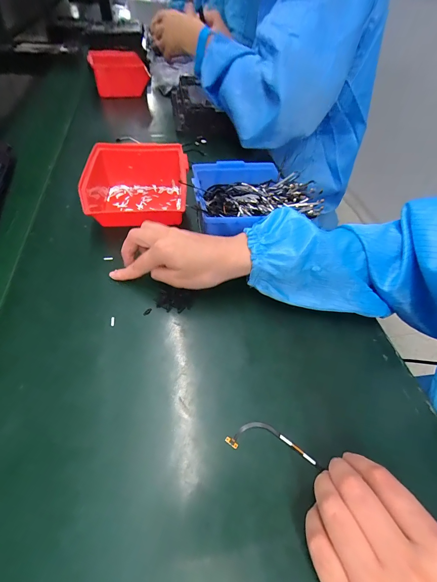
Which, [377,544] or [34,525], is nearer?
[377,544]

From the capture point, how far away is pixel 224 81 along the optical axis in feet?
1.57

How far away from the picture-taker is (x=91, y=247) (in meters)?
0.35

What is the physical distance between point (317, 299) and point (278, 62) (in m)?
0.39

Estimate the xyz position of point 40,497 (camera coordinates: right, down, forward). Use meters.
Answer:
(-0.123, 0.143, 0.195)

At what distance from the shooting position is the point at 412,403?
25.4 centimetres

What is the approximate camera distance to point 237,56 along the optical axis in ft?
1.56

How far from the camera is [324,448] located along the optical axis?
0.23 metres

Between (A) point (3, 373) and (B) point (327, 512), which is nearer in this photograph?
(B) point (327, 512)

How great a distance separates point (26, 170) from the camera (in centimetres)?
47.9

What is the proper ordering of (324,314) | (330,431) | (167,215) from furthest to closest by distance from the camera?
1. (167,215)
2. (324,314)
3. (330,431)

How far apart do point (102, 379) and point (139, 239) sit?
148mm

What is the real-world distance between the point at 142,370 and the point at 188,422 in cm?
6.5

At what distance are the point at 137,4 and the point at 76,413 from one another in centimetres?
167.4

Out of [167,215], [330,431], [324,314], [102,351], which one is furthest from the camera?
[167,215]

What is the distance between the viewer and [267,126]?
1.521 ft

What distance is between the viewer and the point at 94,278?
32.6cm

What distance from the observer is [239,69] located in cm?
47.6

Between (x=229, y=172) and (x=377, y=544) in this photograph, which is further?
(x=229, y=172)

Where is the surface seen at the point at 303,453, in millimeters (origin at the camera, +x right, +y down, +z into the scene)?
(67, 128, 222)

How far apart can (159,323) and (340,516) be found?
20.9 cm

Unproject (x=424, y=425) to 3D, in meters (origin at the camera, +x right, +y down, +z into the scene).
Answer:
(0.177, 0.115, 0.243)

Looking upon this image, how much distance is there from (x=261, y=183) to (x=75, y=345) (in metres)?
0.31
